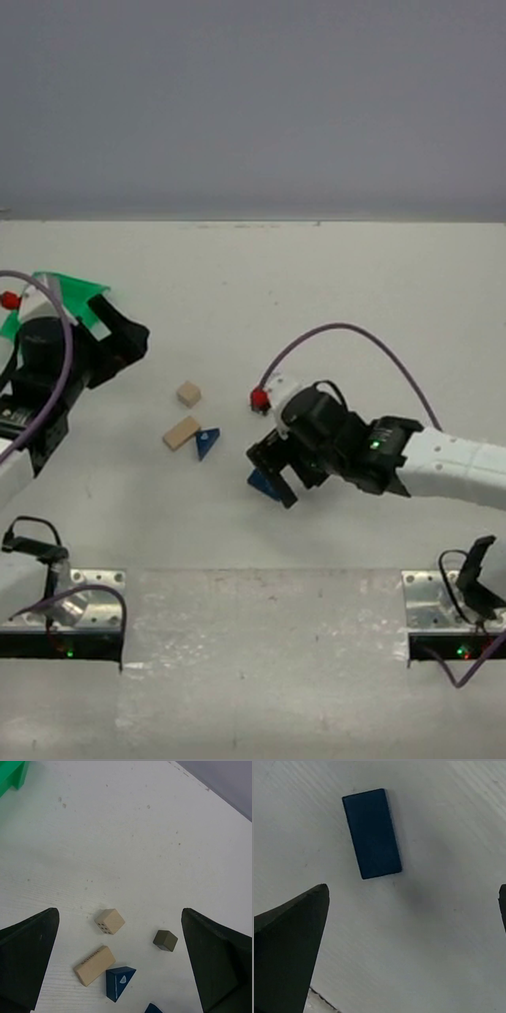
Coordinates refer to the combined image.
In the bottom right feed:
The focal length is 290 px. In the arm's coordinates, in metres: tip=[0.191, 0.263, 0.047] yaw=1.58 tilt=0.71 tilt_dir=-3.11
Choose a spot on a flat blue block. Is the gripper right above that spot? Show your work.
Flat blue block: pixel (372, 833)
Where the gripper would land: (418, 860)
Error right in the picture ~ -0.032 m
Error up in the picture ~ 0.020 m
Picture right, in the arm's axes = (cos(yaw), sin(yaw)) = (cos(1.58), sin(1.58)) = (-0.009, 1.000)
Picture up, in the arm's axes = (-sin(yaw), cos(yaw)) = (-1.000, -0.009)
Move = error right * picture right + error up * picture up = -0.032 * (-0.009, 1.000) + 0.020 * (-1.000, -0.009) = (-0.020, -0.032) m
Target = tip + move = (0.191, 0.263) + (-0.020, -0.032) = (0.171, 0.231) m
Distance to move = sqrt((-0.020)**2 + (-0.032)**2) = 0.038 m
Lined up (within 0.02 m)? 0.038 >= 0.02, so no
